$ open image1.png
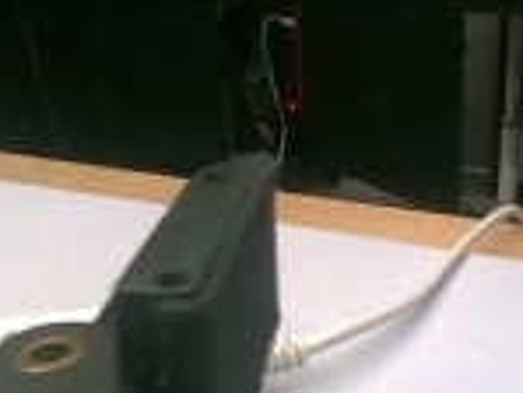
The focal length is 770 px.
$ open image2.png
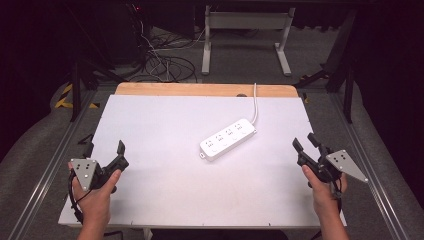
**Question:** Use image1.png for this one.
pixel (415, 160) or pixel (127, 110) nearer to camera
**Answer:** Pixel (127, 110).

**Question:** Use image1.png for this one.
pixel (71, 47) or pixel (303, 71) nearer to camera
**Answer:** Pixel (71, 47).

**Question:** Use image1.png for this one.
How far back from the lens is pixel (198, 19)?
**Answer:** About 1.78m.

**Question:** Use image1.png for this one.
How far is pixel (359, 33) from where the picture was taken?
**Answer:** About 2.28m.

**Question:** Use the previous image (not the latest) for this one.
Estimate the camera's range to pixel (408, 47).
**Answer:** About 2.17m.

